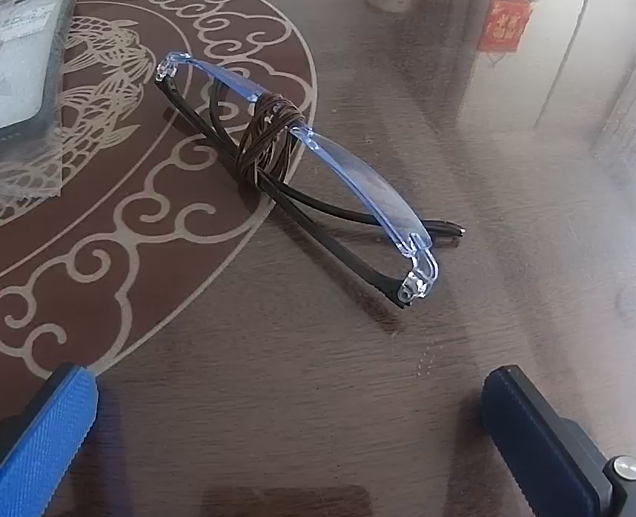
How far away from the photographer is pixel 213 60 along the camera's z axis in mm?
199

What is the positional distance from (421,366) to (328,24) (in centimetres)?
18.7

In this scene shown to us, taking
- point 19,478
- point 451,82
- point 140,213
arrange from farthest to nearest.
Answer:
point 451,82 > point 140,213 > point 19,478

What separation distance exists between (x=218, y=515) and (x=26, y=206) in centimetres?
12.7

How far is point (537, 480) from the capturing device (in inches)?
3.25

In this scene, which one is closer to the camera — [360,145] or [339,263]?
[339,263]

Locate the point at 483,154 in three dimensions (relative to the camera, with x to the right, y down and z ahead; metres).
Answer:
(0.067, -0.041, 0.172)

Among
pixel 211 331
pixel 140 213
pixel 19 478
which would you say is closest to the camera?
pixel 19 478

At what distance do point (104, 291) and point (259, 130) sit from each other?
2.75 inches

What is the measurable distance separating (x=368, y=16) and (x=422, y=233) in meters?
0.162

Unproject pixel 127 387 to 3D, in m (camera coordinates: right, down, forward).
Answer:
(-0.051, 0.036, 0.114)

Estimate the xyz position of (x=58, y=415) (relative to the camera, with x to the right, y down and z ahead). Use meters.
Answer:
(-0.058, 0.036, 0.087)

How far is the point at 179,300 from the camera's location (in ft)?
0.425

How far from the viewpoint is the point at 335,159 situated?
137 mm

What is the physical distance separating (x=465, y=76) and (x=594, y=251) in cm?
10.6

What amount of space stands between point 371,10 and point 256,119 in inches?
5.93

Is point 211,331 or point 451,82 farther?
point 451,82

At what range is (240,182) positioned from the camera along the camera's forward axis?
0.156 m

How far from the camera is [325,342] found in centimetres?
12.6

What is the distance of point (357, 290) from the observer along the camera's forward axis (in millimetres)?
135

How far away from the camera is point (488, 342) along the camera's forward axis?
0.420 feet

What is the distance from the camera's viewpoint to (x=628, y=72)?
0.764ft
